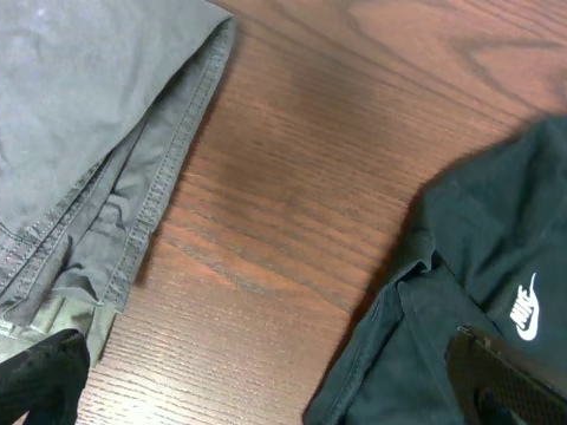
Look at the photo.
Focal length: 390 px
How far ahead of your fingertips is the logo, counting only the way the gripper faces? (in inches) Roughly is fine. 6
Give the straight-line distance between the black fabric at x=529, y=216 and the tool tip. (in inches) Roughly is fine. 11
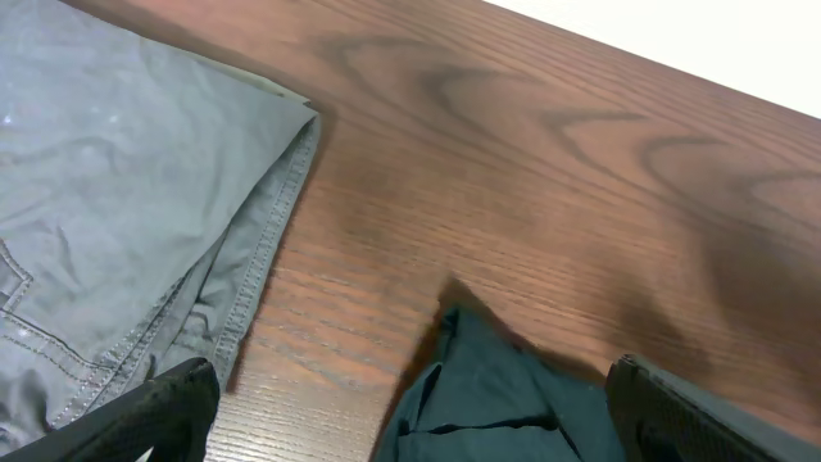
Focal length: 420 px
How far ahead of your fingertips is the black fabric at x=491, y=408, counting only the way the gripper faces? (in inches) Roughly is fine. 6
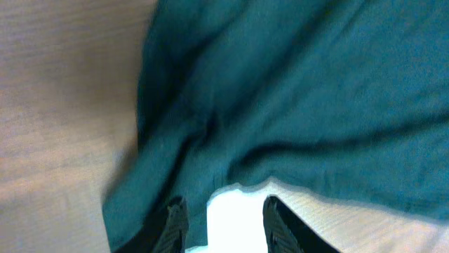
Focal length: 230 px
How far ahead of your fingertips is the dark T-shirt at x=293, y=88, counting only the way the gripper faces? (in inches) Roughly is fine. 5
